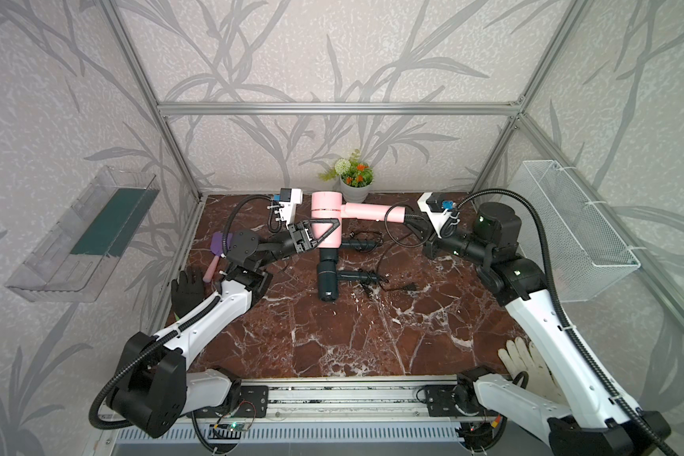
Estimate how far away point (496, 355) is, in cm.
82.7
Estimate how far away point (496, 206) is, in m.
0.523
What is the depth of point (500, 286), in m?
0.489
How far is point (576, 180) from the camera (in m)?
0.752
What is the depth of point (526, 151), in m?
0.972
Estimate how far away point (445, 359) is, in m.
0.820
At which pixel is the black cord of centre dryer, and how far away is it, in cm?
(352, 233), 108.1 cm
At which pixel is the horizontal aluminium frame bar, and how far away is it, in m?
(497, 107), 0.983 m
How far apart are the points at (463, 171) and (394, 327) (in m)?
0.707
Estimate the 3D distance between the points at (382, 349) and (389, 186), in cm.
66.5
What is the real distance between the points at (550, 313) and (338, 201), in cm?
40.8
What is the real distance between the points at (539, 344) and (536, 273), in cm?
11.2
